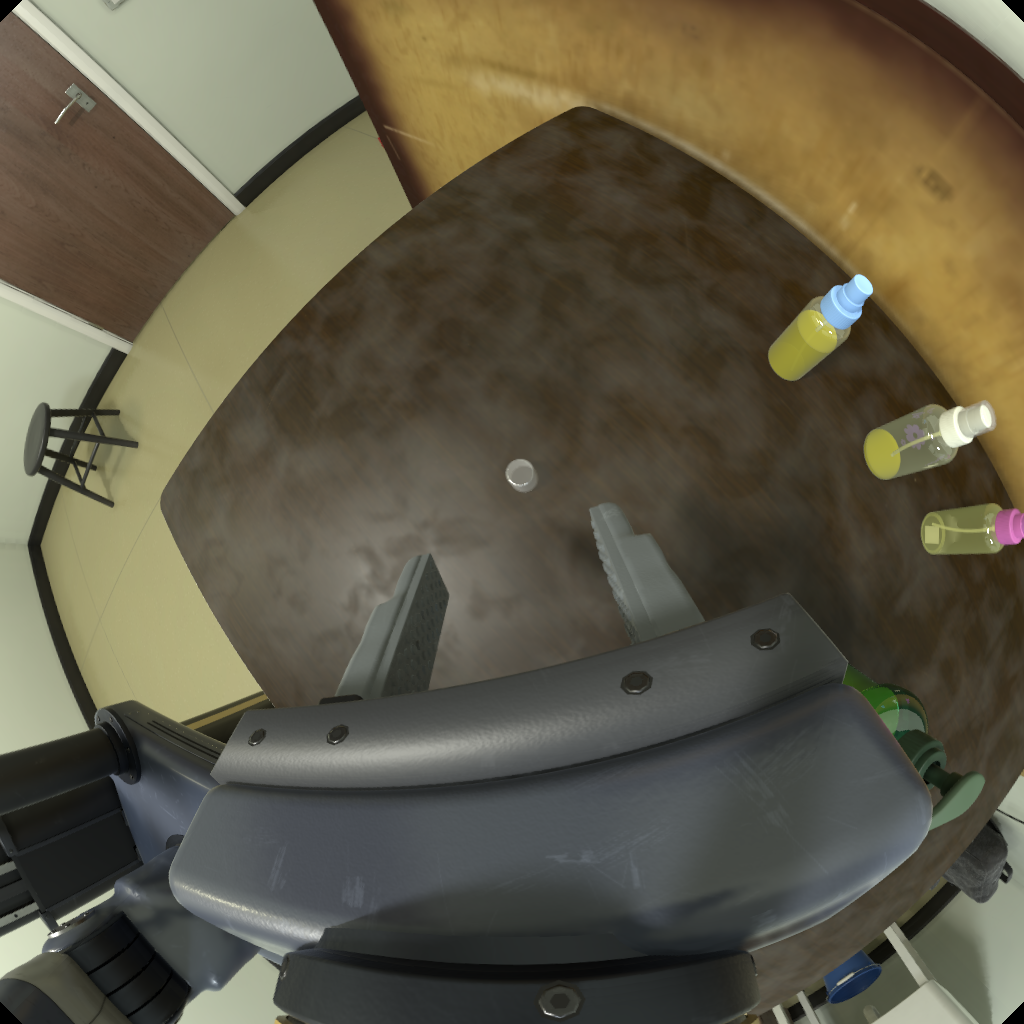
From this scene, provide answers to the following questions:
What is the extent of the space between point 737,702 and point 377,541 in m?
0.266

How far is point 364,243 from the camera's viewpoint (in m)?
1.185

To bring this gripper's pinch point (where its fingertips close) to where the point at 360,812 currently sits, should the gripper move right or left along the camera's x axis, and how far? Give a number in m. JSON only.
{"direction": "left", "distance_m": 0.022}

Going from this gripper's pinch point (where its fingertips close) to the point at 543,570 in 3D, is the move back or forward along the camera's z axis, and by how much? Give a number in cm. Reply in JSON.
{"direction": "forward", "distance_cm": 11.0}

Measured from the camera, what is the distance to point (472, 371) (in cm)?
28.4

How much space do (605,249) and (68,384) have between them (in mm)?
2380

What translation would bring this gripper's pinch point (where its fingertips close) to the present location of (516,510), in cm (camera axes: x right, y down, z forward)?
(0.1, -1.6, 11.6)

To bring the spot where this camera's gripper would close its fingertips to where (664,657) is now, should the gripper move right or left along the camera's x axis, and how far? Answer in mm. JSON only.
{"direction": "right", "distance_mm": 22}

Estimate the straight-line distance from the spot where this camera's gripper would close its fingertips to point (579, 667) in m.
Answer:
0.093

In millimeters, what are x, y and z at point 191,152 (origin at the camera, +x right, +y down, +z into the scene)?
(-1285, -1442, 918)

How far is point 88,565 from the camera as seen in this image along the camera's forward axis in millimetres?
1308

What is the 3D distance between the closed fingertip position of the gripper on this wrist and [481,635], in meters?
0.131

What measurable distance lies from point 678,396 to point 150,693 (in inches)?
78.84

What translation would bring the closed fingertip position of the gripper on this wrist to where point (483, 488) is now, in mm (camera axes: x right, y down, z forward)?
(-20, -30, 120)

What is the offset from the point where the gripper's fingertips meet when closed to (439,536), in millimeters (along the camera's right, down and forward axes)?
(-49, 1, 121)

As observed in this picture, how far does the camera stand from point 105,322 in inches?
45.85

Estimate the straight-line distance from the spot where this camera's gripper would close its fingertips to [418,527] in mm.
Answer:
140

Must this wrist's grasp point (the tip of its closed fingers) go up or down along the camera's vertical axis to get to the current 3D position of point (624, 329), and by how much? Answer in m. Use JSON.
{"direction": "up", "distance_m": 0.142}

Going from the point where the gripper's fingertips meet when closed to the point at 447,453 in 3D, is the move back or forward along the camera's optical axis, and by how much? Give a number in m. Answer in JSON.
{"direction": "forward", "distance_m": 0.126}

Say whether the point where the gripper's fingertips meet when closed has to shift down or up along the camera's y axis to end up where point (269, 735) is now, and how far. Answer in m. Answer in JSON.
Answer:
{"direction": "down", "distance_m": 0.028}
